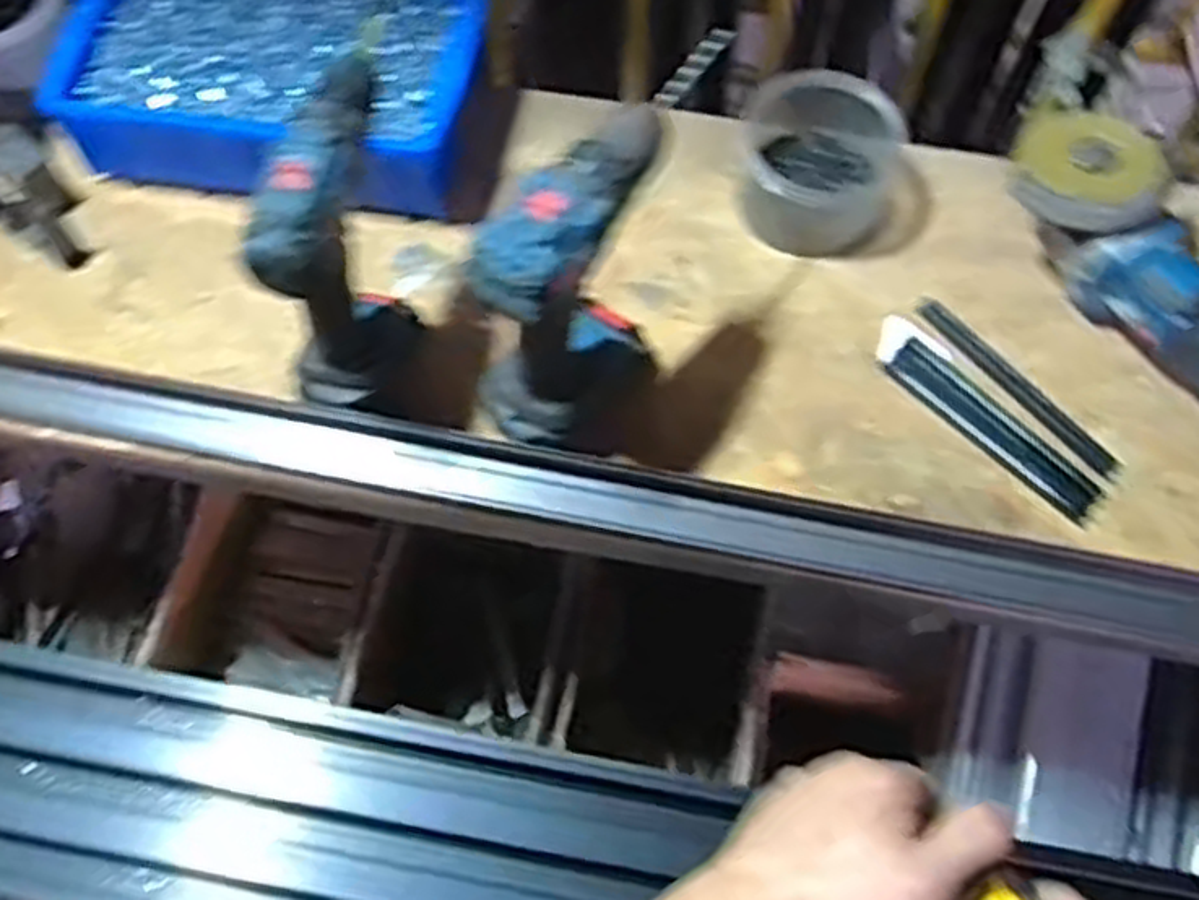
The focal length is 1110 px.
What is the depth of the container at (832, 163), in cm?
83.3
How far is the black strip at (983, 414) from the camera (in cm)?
77.6
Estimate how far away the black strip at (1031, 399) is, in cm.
78.5
